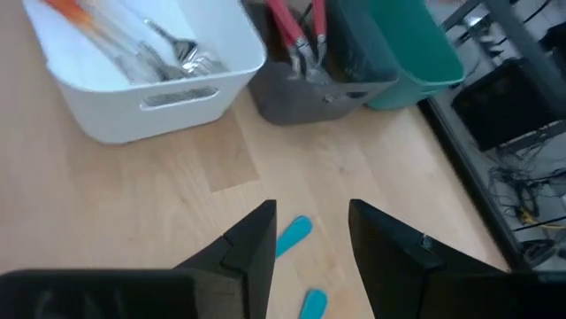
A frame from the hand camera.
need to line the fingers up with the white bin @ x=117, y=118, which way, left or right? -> Left for the white bin @ x=117, y=118.
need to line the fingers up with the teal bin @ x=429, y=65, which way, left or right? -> Right for the teal bin @ x=429, y=65.
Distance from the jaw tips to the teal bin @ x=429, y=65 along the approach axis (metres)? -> 0.339 metres ahead.
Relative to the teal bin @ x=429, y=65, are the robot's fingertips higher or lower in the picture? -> In the picture, the robot's fingertips appear lower than the teal bin @ x=429, y=65.
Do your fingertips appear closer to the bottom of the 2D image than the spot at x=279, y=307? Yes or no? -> No.
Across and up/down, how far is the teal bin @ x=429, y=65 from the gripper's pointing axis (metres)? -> It's 0.198 metres to the right and 0.039 metres up in the gripper's frame.
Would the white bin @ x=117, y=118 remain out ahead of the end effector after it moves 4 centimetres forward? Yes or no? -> yes
